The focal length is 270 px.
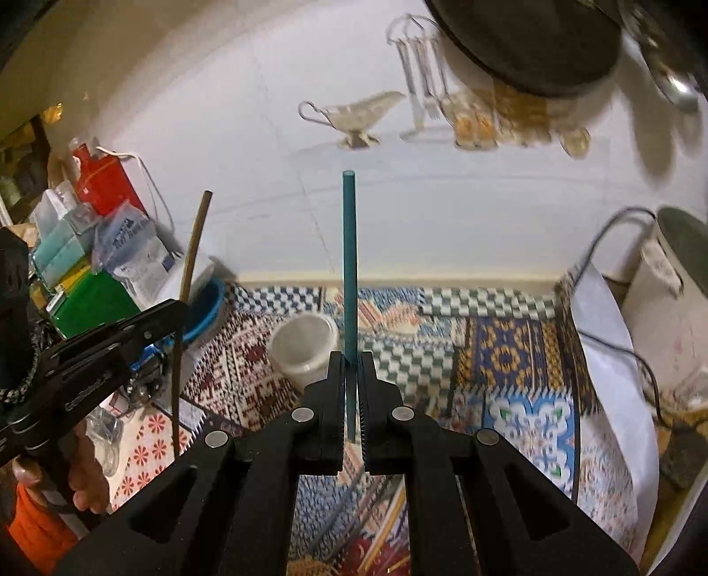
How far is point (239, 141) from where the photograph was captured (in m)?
0.331

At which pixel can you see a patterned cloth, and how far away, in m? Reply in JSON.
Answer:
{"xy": [508, 355], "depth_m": 0.322}

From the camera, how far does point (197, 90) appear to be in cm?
27.3

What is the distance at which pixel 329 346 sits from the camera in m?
0.298

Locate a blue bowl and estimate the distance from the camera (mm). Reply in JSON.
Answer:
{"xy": [207, 306], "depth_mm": 508}

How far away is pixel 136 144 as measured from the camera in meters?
0.351

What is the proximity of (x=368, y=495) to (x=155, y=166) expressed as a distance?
62.9cm

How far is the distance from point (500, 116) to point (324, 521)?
49.3 cm

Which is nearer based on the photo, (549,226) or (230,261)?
(549,226)

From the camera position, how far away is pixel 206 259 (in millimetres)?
455

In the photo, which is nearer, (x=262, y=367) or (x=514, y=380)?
(x=514, y=380)

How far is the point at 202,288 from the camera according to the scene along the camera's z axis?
0.513 metres

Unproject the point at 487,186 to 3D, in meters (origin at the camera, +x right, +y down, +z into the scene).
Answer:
(0.168, -0.127, 0.299)

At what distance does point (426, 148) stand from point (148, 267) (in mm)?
492

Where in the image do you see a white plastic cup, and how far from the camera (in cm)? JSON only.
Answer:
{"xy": [305, 346], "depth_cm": 34.6}

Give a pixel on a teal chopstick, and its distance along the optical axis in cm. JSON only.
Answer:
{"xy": [349, 248], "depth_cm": 14.7}

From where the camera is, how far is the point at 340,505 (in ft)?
0.769

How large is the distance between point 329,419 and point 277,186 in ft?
1.217

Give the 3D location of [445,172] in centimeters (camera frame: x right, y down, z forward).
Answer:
(11.3, -14.2, 30.4)

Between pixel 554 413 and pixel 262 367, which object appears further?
pixel 262 367

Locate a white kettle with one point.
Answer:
(668, 302)

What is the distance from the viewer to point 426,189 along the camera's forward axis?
329mm
